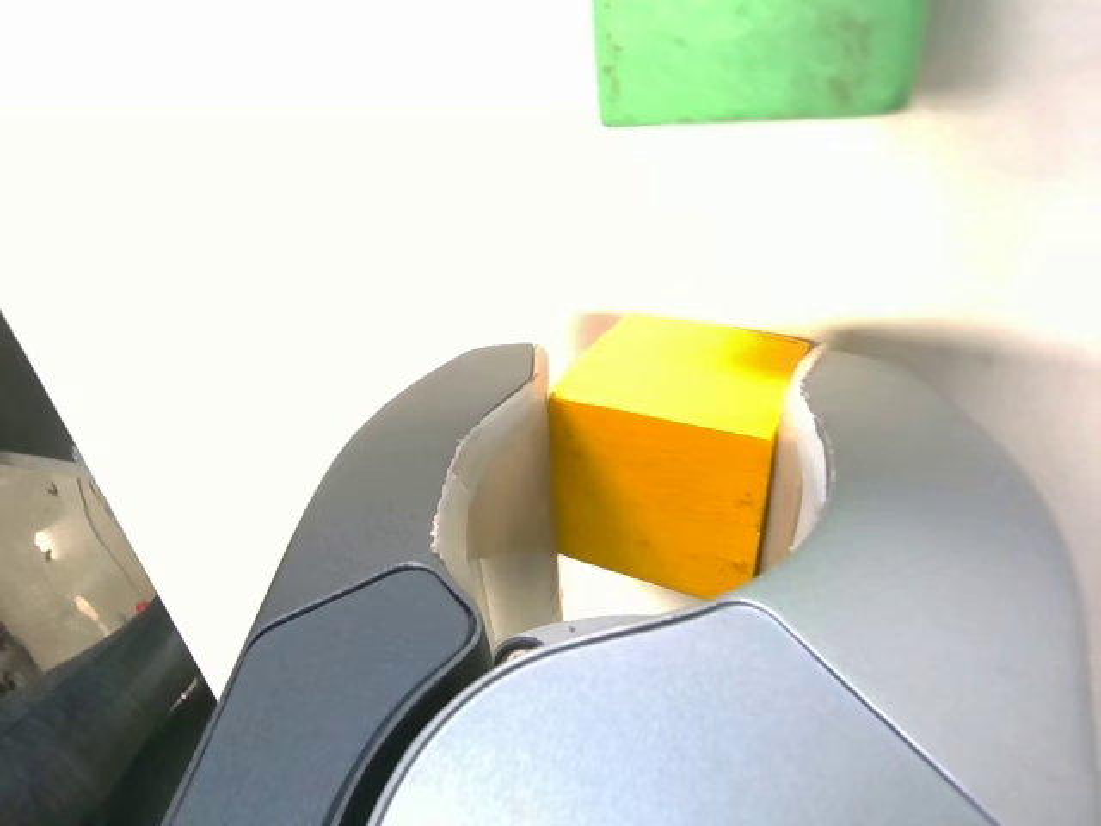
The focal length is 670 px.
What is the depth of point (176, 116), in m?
0.18
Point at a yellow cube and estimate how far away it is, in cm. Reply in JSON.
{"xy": [670, 456], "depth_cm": 10.4}
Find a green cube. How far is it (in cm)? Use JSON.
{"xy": [752, 59], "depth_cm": 8.3}
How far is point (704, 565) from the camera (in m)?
0.11
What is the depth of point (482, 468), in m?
0.09
